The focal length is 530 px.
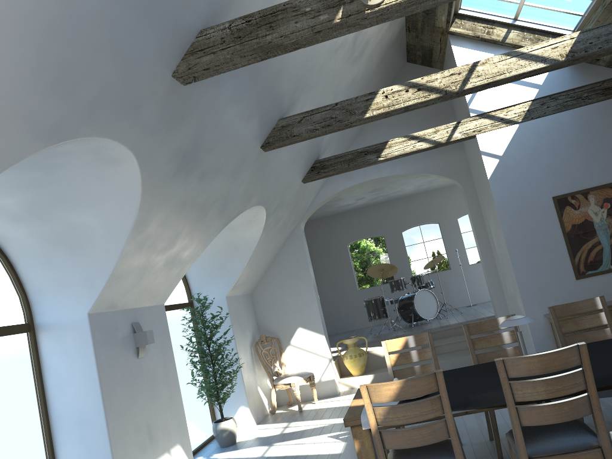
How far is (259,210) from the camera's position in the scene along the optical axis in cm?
656

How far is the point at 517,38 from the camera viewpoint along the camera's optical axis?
668 centimetres

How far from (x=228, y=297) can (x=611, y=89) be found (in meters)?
5.62

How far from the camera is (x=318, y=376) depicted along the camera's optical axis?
821 cm

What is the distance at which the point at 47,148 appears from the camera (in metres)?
2.81

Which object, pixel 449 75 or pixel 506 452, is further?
pixel 449 75

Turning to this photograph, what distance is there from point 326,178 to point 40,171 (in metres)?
5.29

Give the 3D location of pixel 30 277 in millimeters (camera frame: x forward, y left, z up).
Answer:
(4299, 2232, -385)

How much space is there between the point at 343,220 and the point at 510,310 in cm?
643

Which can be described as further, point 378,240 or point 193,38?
point 378,240

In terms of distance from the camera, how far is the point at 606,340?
3.98 m

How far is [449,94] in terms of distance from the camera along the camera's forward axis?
4.96 m

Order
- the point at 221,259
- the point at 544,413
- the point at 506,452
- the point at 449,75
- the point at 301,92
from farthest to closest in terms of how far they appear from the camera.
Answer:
the point at 221,259, the point at 301,92, the point at 449,75, the point at 506,452, the point at 544,413

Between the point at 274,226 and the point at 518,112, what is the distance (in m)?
3.51

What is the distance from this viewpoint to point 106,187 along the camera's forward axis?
3799mm

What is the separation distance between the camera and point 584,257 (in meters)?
6.41

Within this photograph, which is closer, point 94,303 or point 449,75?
point 94,303

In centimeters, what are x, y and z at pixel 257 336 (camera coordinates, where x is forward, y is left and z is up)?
(832, 75, -167)

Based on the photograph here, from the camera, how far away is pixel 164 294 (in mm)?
5399

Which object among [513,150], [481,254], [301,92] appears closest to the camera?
[301,92]

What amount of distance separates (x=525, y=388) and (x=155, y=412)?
3392mm

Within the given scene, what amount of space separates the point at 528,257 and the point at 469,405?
12.5 ft

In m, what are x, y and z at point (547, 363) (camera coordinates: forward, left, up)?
(2.76, -1.25, -0.70)
